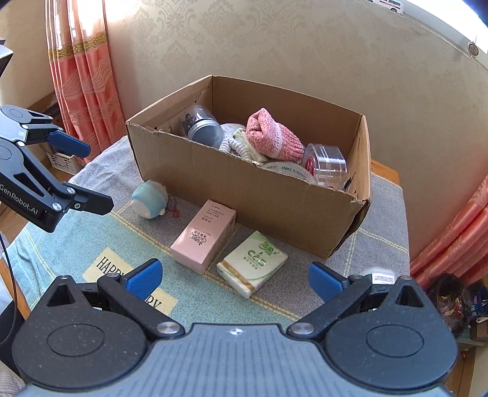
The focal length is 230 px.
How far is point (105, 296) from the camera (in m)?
0.073
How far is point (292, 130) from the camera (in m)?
0.385
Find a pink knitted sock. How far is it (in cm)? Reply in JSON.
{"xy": [270, 137], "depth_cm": 27.1}
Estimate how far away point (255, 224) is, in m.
0.271
